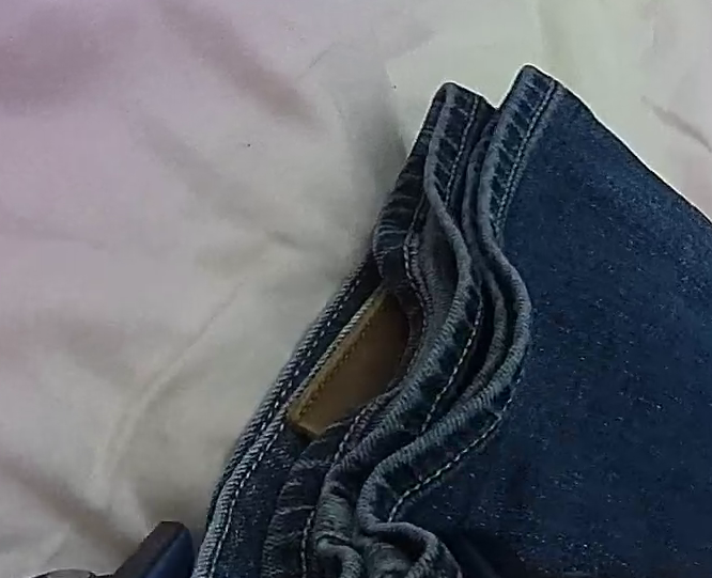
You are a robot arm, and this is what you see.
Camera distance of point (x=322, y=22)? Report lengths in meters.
The camera is 0.240 m from point (x=322, y=22).
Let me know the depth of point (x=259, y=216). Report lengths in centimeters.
19.2 cm, roughly.
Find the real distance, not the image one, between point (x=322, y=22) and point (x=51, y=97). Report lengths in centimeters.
10.1 cm
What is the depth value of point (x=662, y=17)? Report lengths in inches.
It's about 16.5 in away.
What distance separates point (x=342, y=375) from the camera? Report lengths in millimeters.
Estimated at 173 mm.
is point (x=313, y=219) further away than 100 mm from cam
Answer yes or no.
Yes
